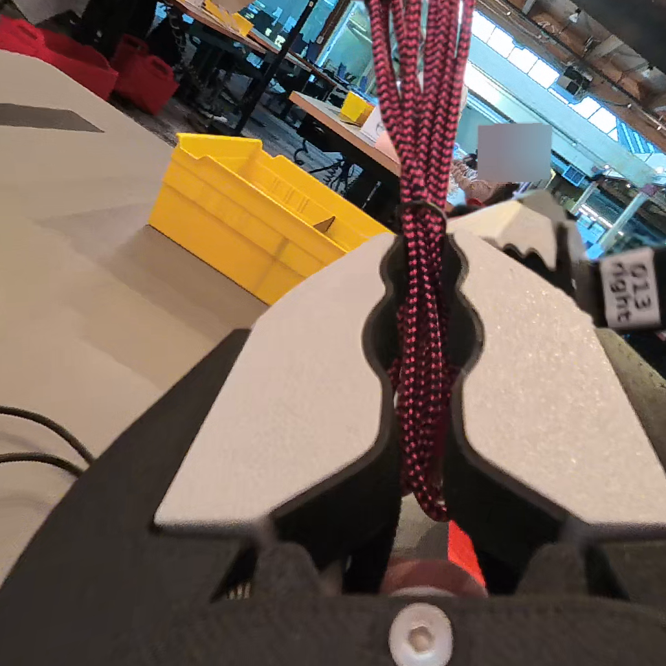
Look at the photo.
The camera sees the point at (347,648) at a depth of 2.1 in.
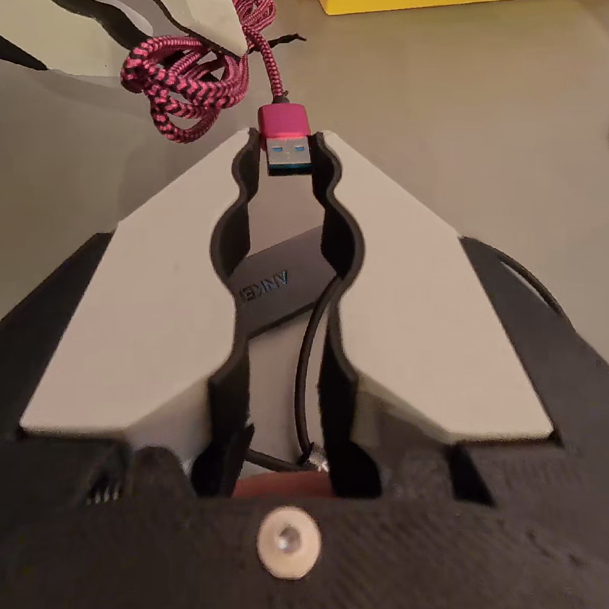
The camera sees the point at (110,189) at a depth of 9.9 in.
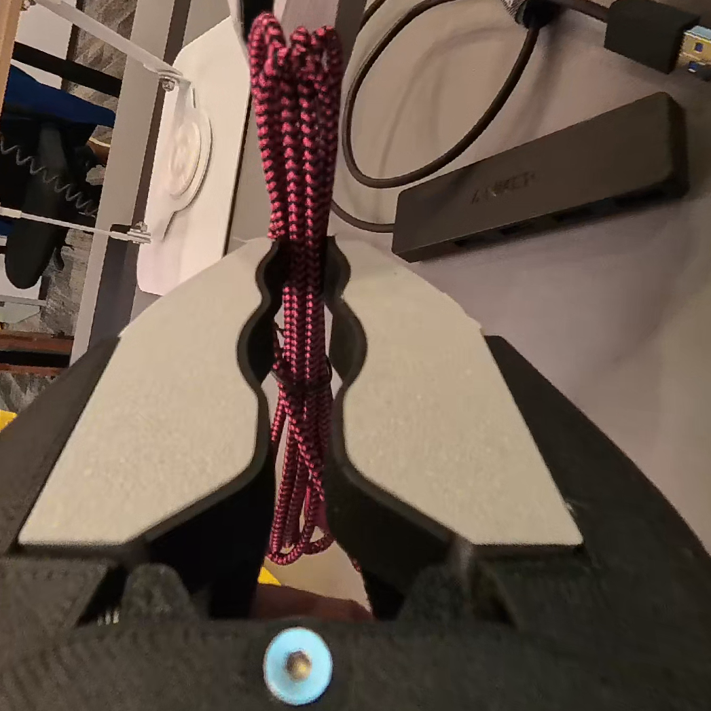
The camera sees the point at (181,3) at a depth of 18.9 in.
